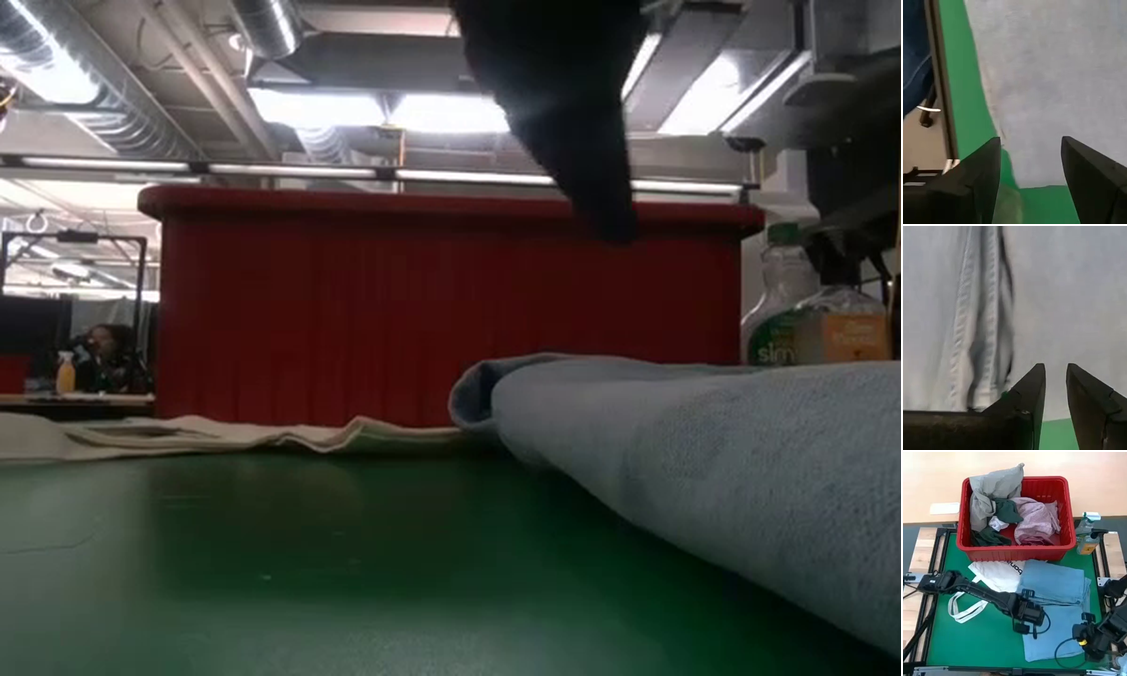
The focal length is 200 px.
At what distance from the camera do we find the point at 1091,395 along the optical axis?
6.9 centimetres

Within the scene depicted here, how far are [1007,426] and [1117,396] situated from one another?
0.050 metres

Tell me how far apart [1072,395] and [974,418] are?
6.5 centimetres

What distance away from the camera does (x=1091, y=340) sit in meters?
0.180

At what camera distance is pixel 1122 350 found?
6.77 inches

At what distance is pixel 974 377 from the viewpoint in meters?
0.184

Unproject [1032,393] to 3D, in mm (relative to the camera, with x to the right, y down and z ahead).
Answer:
(6, 20, 71)

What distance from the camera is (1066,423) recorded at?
0.613 feet

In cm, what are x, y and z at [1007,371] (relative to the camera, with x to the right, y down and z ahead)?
(-0.7, 3.2, 19.0)

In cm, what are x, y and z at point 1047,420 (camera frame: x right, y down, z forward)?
(3.2, 8.0, 19.1)

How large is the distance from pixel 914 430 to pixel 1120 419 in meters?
0.050

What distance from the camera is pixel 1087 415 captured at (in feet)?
0.235

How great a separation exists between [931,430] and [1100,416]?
0.158 feet

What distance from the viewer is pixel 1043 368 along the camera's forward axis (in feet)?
0.336

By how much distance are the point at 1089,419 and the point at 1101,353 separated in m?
0.121

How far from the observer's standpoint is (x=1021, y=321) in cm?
18.9

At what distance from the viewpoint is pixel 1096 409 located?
0.206 feet
